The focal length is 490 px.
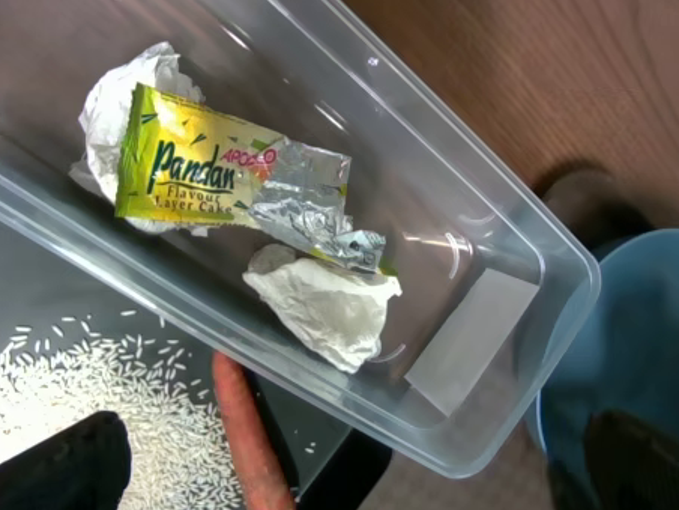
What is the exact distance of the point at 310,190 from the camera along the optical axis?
0.255 m

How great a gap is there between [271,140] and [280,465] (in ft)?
0.624

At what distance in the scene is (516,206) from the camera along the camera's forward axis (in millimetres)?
238

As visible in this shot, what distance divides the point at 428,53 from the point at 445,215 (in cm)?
10.2

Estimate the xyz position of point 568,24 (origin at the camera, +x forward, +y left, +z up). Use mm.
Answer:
(331, -158, 158)

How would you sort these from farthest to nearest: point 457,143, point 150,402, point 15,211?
point 150,402 > point 457,143 > point 15,211

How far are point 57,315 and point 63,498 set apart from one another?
0.208 m

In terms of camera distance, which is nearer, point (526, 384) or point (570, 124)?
point (526, 384)

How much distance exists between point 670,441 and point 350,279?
19.5cm

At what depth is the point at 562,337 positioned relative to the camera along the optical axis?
0.245 meters

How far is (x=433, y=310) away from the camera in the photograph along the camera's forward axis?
1.080 ft

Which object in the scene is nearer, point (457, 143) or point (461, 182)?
point (457, 143)

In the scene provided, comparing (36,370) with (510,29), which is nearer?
(36,370)

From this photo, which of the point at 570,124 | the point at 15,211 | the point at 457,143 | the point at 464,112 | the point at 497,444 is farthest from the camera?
the point at 570,124

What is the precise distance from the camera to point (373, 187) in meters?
0.303

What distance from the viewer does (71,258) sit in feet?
0.583

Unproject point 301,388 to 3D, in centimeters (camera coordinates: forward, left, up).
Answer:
(20.7, 1.6, -5.7)

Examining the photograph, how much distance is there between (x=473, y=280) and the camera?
32.4 centimetres

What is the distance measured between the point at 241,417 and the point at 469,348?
14.0 cm

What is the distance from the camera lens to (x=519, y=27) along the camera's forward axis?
0.320 metres

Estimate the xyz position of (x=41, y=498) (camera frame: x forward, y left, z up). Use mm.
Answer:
(70, 43, -35)

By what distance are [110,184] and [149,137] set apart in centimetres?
3.0

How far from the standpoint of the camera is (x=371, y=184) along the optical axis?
30.3 centimetres
